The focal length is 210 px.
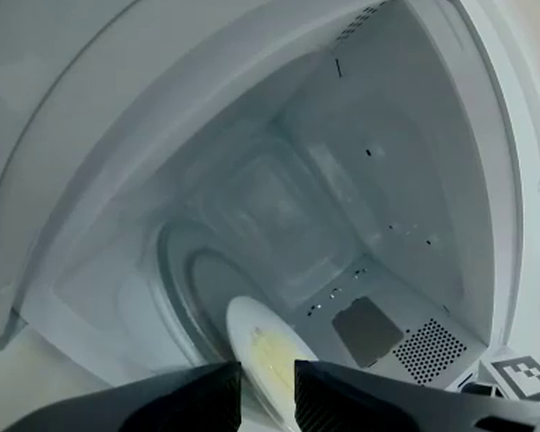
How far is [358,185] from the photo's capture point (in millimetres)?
265

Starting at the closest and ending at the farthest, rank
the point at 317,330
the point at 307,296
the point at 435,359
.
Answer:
the point at 435,359 → the point at 317,330 → the point at 307,296

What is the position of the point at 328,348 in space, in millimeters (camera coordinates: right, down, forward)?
(84, 184, 254)

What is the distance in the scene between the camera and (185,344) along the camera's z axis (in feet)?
0.331

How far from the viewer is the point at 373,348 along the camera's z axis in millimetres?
215

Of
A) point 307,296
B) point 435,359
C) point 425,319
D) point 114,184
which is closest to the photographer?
point 114,184

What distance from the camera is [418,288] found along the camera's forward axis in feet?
0.760

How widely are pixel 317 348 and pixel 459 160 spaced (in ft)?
0.939

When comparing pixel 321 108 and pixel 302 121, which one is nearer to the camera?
pixel 321 108

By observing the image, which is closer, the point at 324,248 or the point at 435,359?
the point at 435,359

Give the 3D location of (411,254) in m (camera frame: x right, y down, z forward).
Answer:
(0.171, 0.041, 0.224)

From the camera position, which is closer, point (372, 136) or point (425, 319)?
point (372, 136)

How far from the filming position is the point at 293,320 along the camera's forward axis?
33.7 cm

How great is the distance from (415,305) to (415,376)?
9.3cm

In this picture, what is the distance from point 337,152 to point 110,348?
26.9 cm

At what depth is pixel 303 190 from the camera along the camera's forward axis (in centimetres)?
32.9

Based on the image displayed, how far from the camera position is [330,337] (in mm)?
269

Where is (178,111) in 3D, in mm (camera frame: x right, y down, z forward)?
(-32, -38, 71)

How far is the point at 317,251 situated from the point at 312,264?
2.4cm

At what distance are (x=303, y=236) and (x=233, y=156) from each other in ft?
0.537

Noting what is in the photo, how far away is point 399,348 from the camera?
19.5 cm

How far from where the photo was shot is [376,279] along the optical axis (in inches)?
11.85

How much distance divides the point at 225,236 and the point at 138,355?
0.235 m
